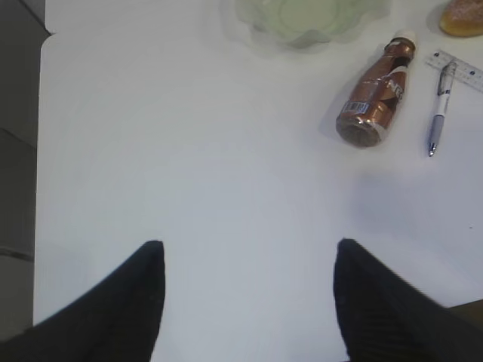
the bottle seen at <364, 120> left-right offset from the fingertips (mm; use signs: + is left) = -134
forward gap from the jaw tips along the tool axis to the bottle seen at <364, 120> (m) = 0.311
